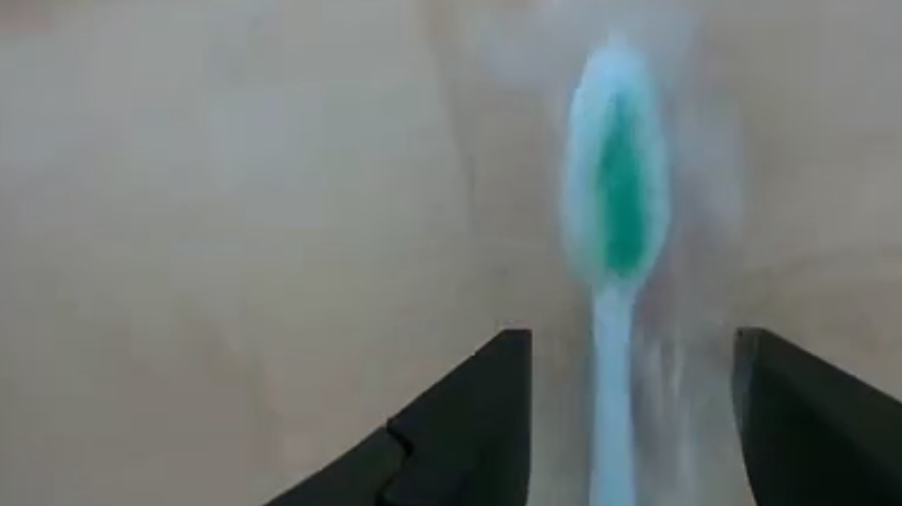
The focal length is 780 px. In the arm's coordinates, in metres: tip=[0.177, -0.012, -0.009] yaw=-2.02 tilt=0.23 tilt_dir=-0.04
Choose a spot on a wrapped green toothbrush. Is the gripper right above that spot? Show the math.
Wrapped green toothbrush: pixel (614, 213)
Where the gripper would land: (629, 350)
Offset right in the image ≈ -0.002 m
Offset up in the image ≈ 0.020 m
Image right, in the arm's axes = (cos(yaw), sin(yaw)) = (cos(-2.02), sin(-2.02)) = (-0.434, -0.901)
Image up, in the arm's axes = (-sin(yaw), cos(yaw)) = (0.901, -0.434)
Move = offset right × image right + offset up × image up = -0.002 × (-0.434, -0.901) + 0.020 × (0.901, -0.434) = (0.019, -0.007) m
Target = tip + move = (0.177, -0.012) + (0.019, -0.007) = (0.196, -0.019) m
Length of the move = √(0.019² + (-0.007)²) = 0.02025 m
Lined up (within 0.02 m)? 0.02025 ≥ 0.02, so no
